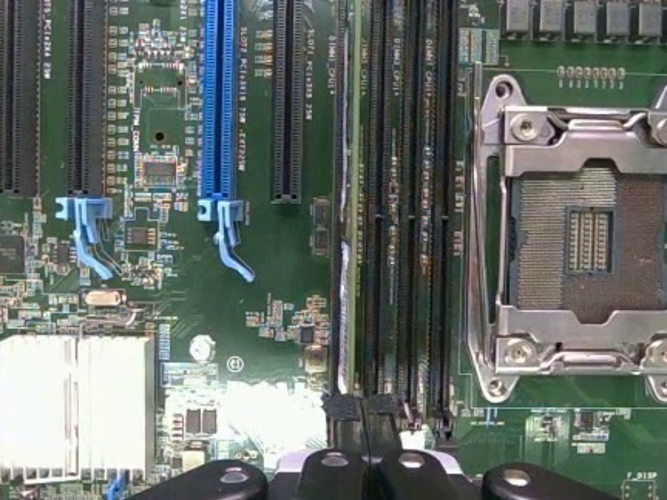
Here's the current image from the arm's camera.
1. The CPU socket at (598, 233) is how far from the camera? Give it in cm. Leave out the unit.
19.3
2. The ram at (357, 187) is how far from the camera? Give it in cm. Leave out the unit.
18.7
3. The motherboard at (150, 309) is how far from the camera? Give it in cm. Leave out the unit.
19.2
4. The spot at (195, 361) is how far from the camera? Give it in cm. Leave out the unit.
19.4
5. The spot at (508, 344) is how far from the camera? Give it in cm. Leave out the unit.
19.2
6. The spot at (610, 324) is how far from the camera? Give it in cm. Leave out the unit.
19.2
